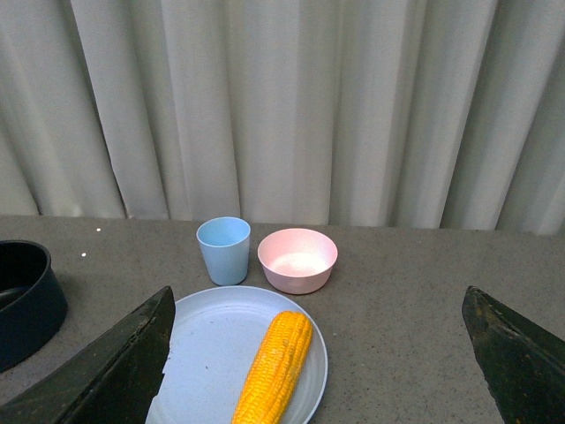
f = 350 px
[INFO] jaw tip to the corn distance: 28.3cm
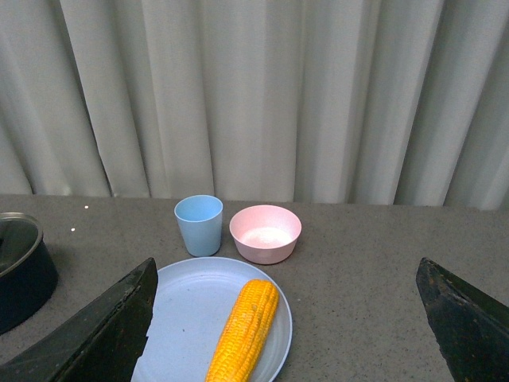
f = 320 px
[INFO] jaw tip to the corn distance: 28.9cm
